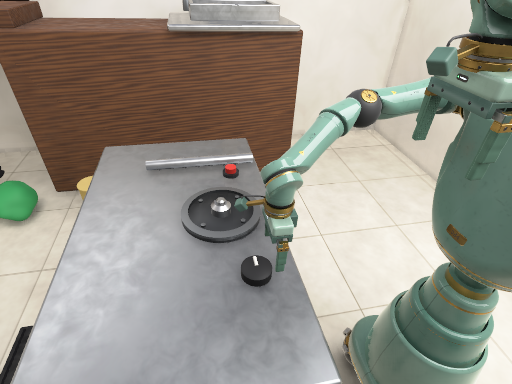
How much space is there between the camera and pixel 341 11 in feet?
9.289

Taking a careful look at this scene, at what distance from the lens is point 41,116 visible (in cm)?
211.0

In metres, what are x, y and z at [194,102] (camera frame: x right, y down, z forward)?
(-0.455, -0.662, 2.267)

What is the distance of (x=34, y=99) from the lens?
80.30 inches

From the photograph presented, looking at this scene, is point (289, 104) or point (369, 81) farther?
point (369, 81)

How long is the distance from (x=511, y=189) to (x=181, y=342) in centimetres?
80.1

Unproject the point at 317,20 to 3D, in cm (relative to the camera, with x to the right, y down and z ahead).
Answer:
(56.9, -158.7, 283.5)

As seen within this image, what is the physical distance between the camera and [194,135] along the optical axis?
2.419 meters

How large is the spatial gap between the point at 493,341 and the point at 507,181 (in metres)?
1.410

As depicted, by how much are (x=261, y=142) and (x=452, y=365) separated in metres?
1.966

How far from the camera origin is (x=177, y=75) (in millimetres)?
2133

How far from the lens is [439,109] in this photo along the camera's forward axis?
31.10 inches

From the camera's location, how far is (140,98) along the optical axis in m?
2.173

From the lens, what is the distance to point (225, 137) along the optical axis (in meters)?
2.484

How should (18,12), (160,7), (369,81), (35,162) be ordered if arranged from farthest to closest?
1. (369,81)
2. (35,162)
3. (160,7)
4. (18,12)

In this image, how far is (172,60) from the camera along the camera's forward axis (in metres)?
2.071

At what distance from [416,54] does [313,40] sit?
0.972m

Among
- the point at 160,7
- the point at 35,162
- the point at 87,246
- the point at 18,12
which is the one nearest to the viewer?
the point at 87,246

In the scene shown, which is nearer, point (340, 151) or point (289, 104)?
point (289, 104)

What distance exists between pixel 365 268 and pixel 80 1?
114.27 inches

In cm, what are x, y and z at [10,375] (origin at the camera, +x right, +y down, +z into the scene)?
(-109.6, 81.9, 136.8)

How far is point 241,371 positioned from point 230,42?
1.993 m

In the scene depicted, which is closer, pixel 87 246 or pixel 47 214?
pixel 87 246
